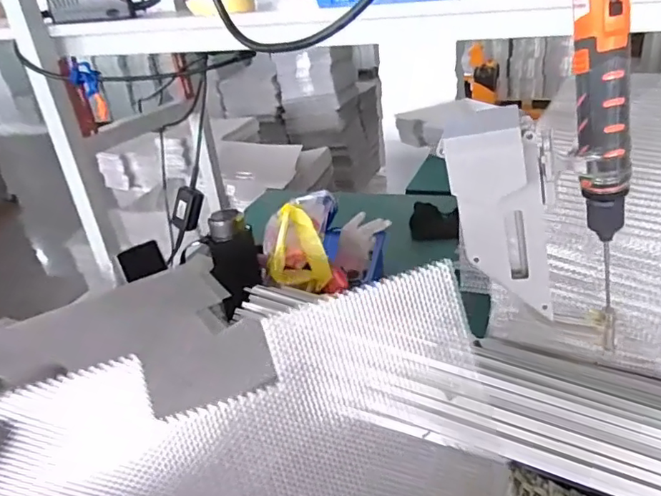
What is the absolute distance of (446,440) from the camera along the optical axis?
0.678 meters

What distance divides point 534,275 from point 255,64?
96.70 inches

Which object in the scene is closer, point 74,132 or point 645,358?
point 645,358

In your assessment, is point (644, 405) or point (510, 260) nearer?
point (510, 260)

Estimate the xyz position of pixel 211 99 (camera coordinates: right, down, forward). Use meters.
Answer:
(-0.579, -0.740, 2.661)

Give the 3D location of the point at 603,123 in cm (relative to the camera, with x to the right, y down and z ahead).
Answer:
(18.7, -8.5, 33.9)

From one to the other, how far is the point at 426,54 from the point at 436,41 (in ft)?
0.220

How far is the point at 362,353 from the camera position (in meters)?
0.706

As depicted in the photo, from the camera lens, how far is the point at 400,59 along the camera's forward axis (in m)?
2.102

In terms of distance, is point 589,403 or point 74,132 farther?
point 74,132

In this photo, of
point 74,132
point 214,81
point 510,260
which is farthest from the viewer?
point 214,81

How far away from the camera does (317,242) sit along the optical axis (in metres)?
0.976

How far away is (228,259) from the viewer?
97.0cm

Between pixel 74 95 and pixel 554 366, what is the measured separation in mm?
774

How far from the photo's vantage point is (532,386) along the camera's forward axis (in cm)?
64.4

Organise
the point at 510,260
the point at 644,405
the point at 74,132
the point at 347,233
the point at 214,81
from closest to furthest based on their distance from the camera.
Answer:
the point at 510,260 → the point at 644,405 → the point at 74,132 → the point at 347,233 → the point at 214,81

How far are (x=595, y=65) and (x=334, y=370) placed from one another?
1.663ft

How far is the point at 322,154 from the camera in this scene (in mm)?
2330

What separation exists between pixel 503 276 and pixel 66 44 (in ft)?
2.340

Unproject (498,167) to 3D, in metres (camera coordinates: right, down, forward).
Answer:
(0.120, -0.057, 0.361)

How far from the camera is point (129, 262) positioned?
93.2cm

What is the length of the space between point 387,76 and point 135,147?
3.843 feet

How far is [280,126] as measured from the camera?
9.405ft
